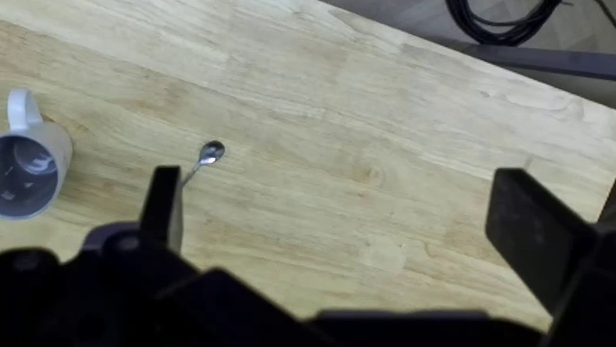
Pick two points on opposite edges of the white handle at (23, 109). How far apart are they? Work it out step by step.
Real size ≈ 3.9 cm
Opposite edges: (20, 89), (26, 129)
Size in the image = sqrt((26 - 20)^2 + (129 - 89)^2) = 40 px
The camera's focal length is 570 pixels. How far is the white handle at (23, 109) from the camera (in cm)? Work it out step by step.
Depth = focal length * real size / size in the image = 570 * 3.9 / 40 = 55.6 cm
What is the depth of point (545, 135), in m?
0.722
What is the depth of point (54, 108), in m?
0.653
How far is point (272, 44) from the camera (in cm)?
66.6
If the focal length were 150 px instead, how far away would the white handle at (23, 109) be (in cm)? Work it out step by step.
Depth = focal length * real size / size in the image = 150 * 3.9 / 40 = 14.6 cm
